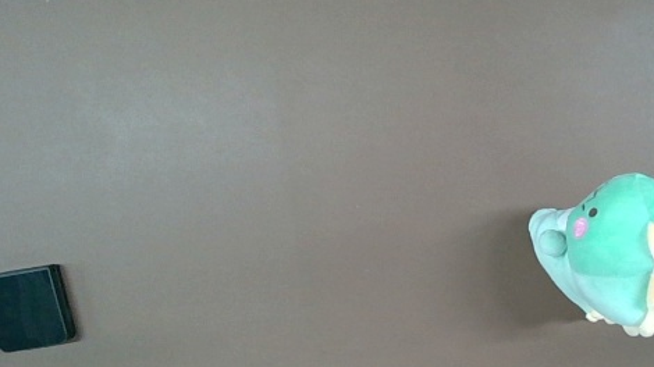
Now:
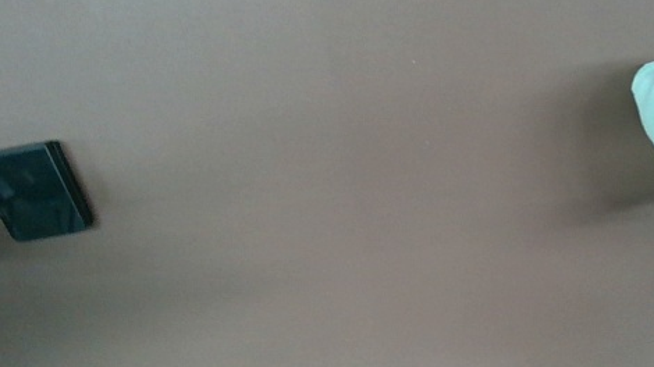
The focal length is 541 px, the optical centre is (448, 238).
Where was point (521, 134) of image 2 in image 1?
[443, 264]
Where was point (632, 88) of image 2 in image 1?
[528, 228]
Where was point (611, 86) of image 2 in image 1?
[512, 227]
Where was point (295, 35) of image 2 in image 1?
[265, 186]
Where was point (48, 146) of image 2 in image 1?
[49, 268]
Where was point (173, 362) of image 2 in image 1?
out of view
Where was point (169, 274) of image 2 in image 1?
out of view
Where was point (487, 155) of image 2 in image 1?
[416, 280]
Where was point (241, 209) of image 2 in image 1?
[207, 324]
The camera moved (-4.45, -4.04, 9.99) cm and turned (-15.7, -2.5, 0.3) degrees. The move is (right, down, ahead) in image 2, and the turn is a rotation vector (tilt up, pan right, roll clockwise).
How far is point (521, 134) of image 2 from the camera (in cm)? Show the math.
Same point in image 1: (443, 264)
Lens distortion: small
Without the rotation = (443, 264) rotated by (15.7, 2.5, -0.3) degrees = (467, 114)
Shift in x = 467 - 521 = -54 px
Pixels from centre = 467 - 448 = 19 px
Depth = (focal length · move right - pixels from centre · move ahead) / shift = (541 · (-4.45) - 19 · 9.99) / (-54) = (-2407.45 - 189.81) / (-54) = -2597.26 / (-54) = 48.1 cm
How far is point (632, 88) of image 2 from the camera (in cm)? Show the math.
Same point in image 1: (528, 228)
Lens distortion: small
Without the rotation = (528, 228) rotated by (15.7, 2.5, -0.3) degrees = (556, 74)
Shift in x = 556 - 632 = -76 px
Pixels from centre = 556 - 448 = 108 px
Depth = (focal length · move right - pixels from centre · move ahead) / shift = (541 · (-4.45) - 108 · 9.99) / (-76) = (-2407.45 - 1078.92) / (-76) = -3486.37 / (-76) = 45.9 cm
